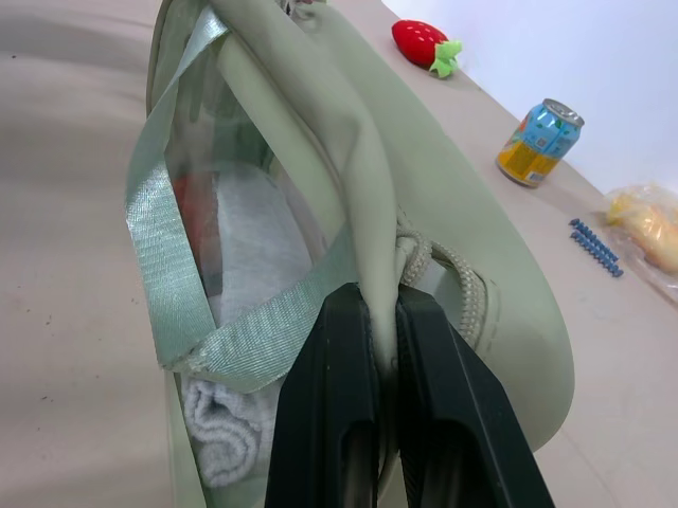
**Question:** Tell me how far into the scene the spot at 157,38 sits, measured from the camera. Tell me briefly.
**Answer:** I'd say 19.4 cm.

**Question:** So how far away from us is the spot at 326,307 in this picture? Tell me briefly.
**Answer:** Somewhere near 7.7 cm.

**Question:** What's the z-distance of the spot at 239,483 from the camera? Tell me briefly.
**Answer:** That's 16.2 cm.

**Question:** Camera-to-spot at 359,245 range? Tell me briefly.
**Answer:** 9.4 cm or so.

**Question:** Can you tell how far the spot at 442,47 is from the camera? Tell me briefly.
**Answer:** 62.8 cm, roughly.

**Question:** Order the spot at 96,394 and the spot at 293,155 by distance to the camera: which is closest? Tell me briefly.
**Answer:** The nearer one is the spot at 293,155.

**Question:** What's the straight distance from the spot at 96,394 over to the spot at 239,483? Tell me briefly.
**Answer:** Around 8.4 cm.

